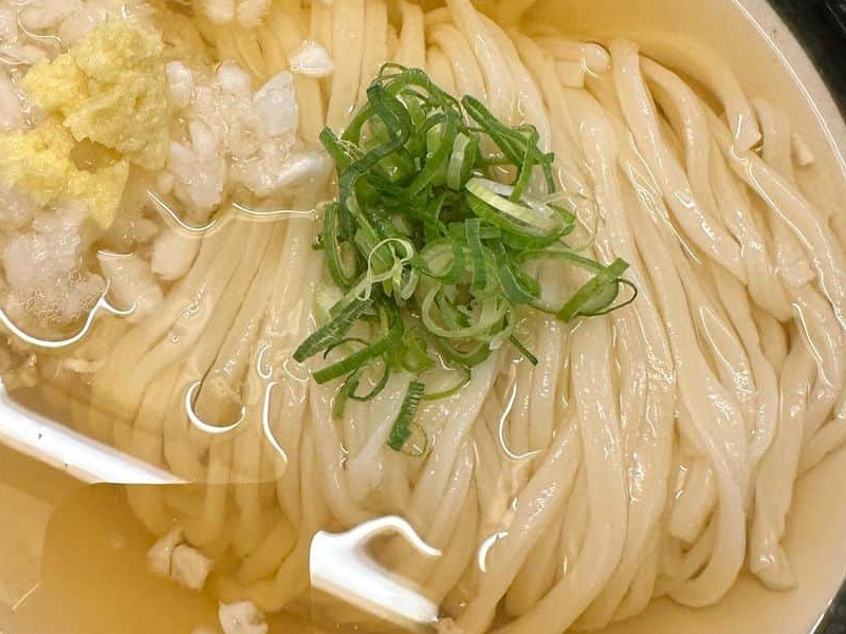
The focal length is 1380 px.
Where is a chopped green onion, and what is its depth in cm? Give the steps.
Position in the image: (439, 244)
Edges: (401, 450), (465, 97)
Apparent span = √((465 - 401)² + (450 - 97)²) = 359 px
Actual span ≈ 6.0 cm
Distance = focal length × actual span / apparent span = 1380 × 6.0 / 359 = 23.1 cm
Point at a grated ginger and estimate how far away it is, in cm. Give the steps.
Position in the image: (94, 113)
Edges: (33, 198), (154, 33)
Apparent span = √((154 - 33)² + (198 - 33)²) = 205 px
Actual span ≈ 3.5 cm
Distance = focal length × actual span / apparent span = 1380 × 3.5 / 205 = 23.6 cm
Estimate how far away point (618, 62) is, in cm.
25.9
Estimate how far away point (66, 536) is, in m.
0.238
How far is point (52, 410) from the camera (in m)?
0.244
